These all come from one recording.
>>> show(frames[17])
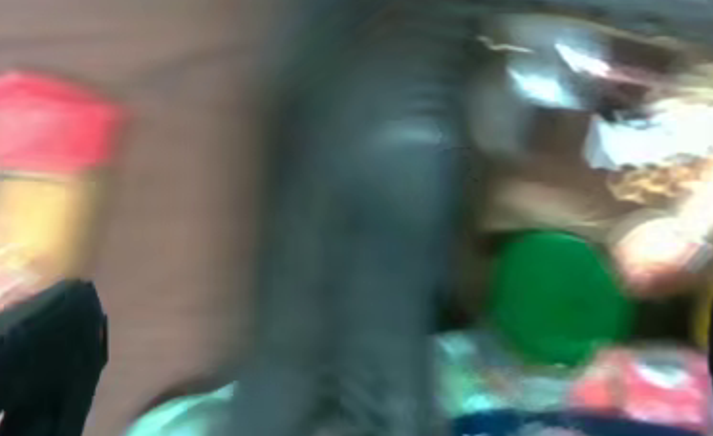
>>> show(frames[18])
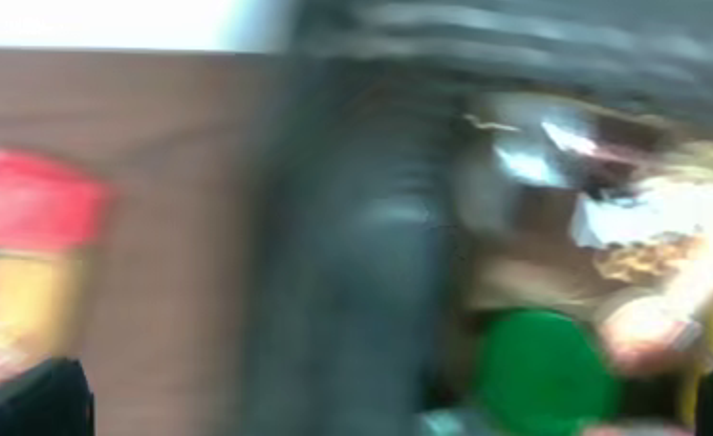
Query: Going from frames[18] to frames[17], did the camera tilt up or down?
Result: down
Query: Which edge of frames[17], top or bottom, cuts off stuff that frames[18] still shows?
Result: top
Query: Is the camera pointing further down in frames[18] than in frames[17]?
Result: no
